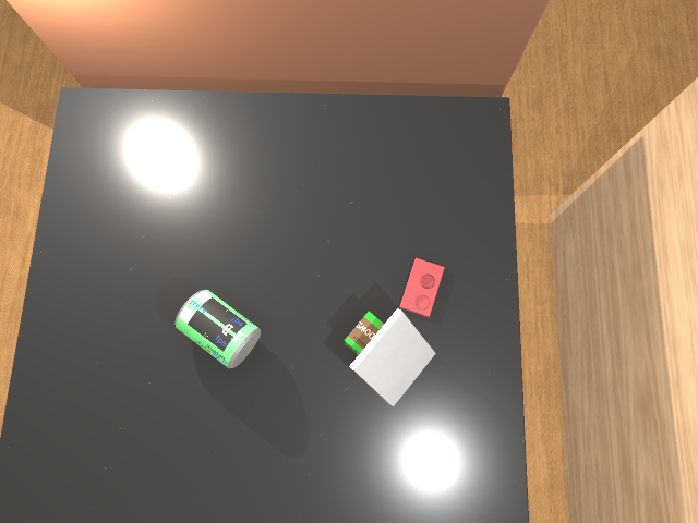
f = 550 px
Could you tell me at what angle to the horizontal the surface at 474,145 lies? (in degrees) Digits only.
0
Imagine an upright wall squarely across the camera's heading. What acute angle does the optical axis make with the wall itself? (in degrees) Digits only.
14
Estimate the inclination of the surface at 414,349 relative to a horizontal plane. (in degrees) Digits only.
52
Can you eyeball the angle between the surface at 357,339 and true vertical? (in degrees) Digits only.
89
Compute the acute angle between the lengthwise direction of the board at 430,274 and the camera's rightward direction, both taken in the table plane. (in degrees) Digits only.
71
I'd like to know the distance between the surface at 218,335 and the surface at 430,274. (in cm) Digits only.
34
